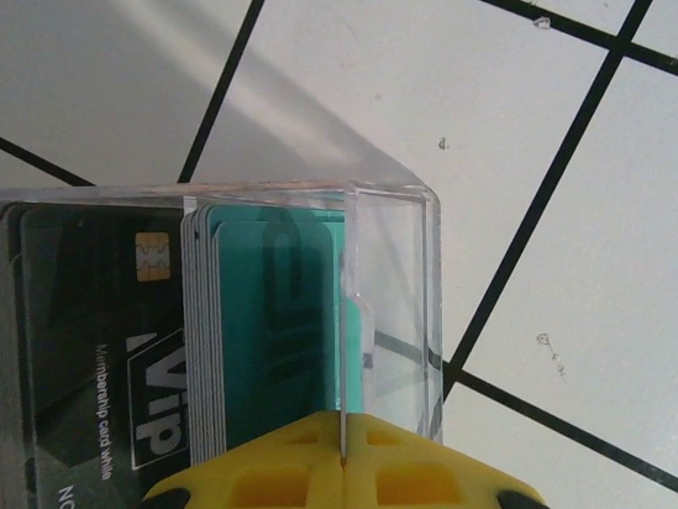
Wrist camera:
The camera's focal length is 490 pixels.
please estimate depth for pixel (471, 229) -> 13.9 cm
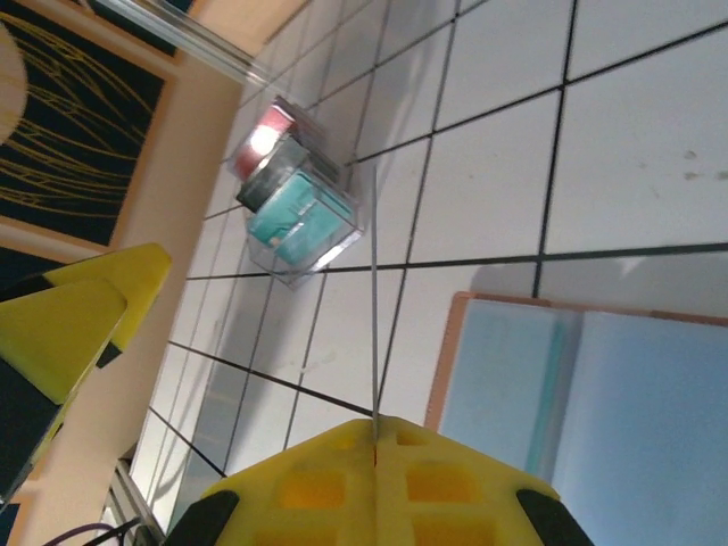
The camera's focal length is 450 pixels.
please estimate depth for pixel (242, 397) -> 44.2 cm
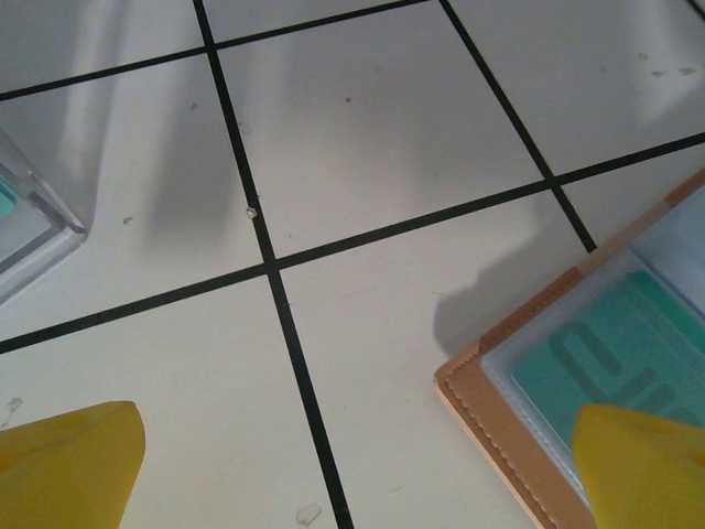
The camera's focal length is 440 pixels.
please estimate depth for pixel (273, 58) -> 17.1 cm
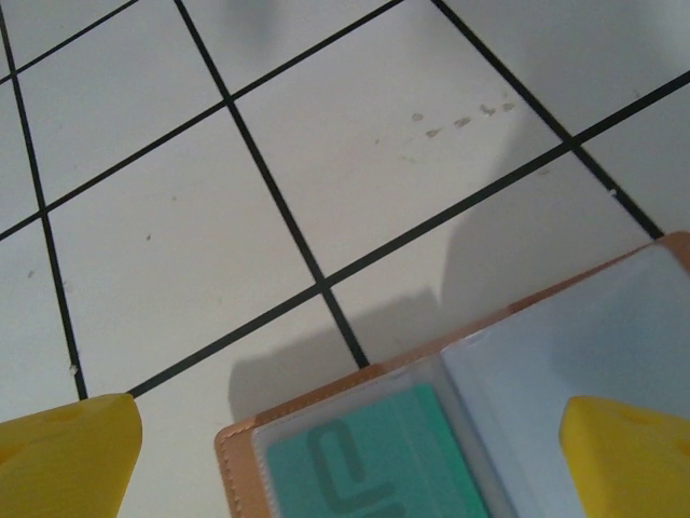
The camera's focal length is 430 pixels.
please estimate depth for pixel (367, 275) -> 14.8 cm
